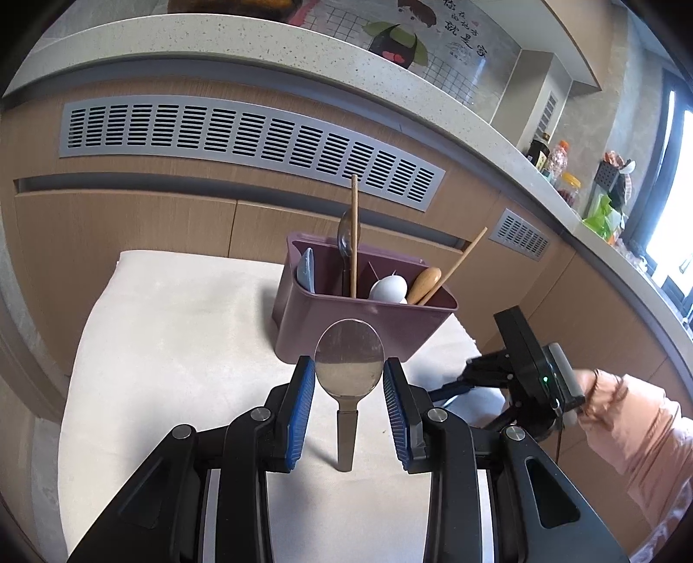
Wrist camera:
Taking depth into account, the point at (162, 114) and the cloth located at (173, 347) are 26.2cm apart.
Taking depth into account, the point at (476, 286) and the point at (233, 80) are 62.0cm apart.
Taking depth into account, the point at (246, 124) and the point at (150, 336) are 25.4cm apart.
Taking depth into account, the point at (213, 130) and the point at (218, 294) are 19.8cm apart.
